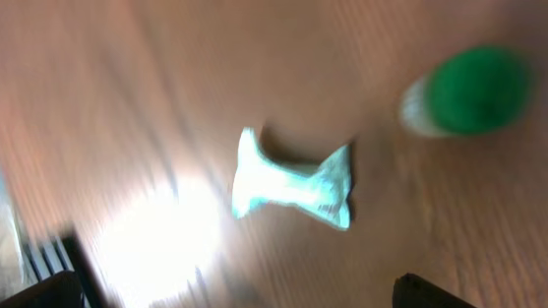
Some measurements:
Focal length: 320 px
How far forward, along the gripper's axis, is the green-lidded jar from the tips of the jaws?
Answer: 170 mm
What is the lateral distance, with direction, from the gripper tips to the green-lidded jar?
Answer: right: 174 mm
